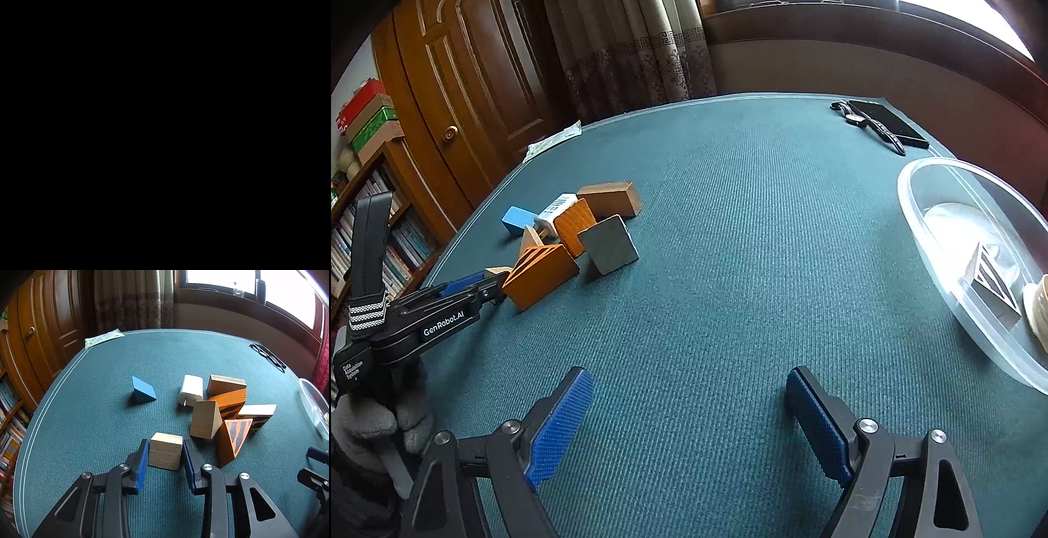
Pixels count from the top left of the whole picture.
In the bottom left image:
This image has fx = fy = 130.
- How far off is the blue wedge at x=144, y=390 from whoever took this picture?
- 6.4 in.
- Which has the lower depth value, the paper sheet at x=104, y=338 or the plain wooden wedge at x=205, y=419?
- The plain wooden wedge.
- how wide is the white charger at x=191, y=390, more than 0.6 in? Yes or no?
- Yes.
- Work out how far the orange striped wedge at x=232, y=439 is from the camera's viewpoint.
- 4.0 in.
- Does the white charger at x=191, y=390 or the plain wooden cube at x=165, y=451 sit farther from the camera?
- The white charger.
